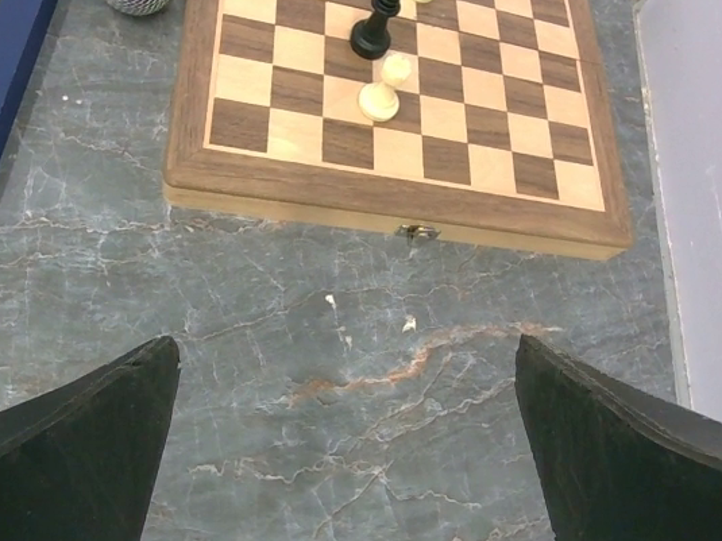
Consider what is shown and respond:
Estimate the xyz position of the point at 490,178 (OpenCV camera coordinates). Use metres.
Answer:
(0.079, -0.056, 0.357)

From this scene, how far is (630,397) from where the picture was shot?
0.328 feet

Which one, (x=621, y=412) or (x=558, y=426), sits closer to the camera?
(x=621, y=412)

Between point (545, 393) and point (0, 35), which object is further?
point (0, 35)

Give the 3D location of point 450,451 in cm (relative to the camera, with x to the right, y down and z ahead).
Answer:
(4.8, 9.8, 31.3)

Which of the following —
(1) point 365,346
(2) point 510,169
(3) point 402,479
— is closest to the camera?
(3) point 402,479

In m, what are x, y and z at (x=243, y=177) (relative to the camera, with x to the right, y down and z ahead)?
(-0.062, -0.049, 0.308)

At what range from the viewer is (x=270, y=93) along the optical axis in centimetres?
33.1

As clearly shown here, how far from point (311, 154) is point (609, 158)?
0.678 ft

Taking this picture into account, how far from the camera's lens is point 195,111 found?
312mm

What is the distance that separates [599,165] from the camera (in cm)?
38.9

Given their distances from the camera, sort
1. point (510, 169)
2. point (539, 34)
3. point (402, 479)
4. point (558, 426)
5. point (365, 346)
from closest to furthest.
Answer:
point (558, 426)
point (402, 479)
point (365, 346)
point (510, 169)
point (539, 34)

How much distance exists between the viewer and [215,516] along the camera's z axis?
267 millimetres

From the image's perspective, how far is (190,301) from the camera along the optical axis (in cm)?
30.0

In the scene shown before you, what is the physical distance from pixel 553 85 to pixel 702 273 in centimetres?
17.8

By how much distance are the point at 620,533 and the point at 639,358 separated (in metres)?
0.313

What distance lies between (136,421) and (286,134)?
232 millimetres

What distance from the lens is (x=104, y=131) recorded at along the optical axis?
319 mm

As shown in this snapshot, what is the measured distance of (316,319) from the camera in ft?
1.041

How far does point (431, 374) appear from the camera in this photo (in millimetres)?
326

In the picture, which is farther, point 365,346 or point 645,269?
point 645,269

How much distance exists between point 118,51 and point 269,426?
23.3 centimetres

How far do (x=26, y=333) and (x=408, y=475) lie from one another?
0.201 m
